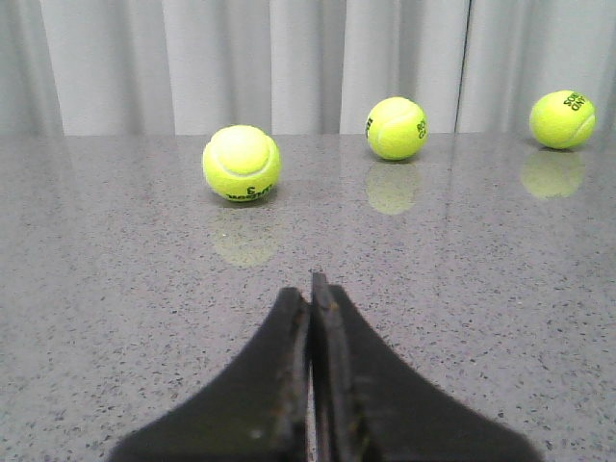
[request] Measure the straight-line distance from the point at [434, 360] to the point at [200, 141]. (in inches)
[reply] 19.0 inches
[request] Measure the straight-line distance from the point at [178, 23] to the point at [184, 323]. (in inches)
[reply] 18.5 inches
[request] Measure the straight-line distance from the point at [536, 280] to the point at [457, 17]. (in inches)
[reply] 16.6 inches
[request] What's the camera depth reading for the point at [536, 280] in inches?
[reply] 11.5 inches
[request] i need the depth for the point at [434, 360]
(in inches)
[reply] 9.0 inches
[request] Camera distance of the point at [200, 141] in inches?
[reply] 24.9 inches
